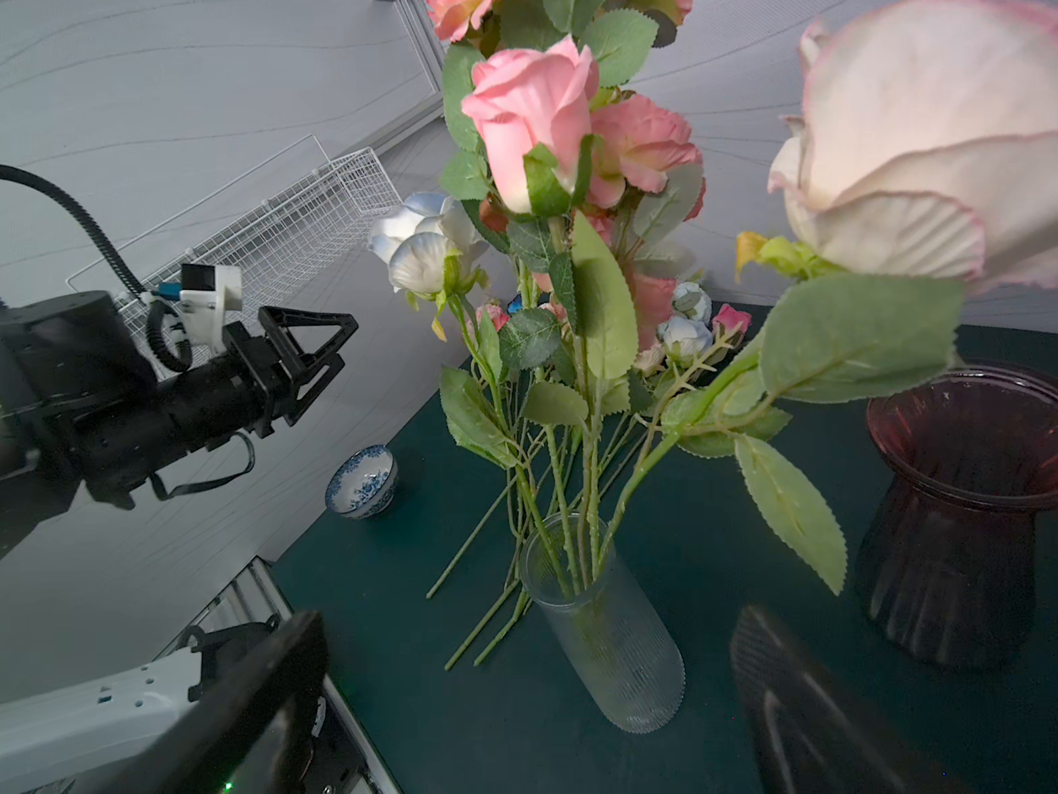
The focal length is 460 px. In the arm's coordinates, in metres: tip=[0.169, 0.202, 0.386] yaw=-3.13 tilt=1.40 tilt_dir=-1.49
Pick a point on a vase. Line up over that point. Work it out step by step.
Vase: at (997, 445)
Where the gripper would land: below the picture
Offset right in the picture ≈ 0.229 m
Offset up in the picture ≈ 0.155 m
Picture right, in the arm's axes = (cos(yaw), sin(yaw)) = (cos(-3.13), sin(-3.13)) = (-1.000, -0.012)
Picture up, in the arm's axes = (-sin(yaw), cos(yaw)) = (0.012, -1.000)
Move = offset right · picture right + offset up · picture up = 0.229 · (-1.000, -0.012) + 0.155 · (0.012, -1.000) = (-0.227, -0.158) m
New position = tip + move = (0.169, 0.202) + (-0.227, -0.158) = (-0.058, 0.044) m
Distance to move = √((-0.227)² + (-0.158)²) = 0.277 m
Lined up to begin with (within 0.02 m)? 0.277 ≥ 0.02, so no
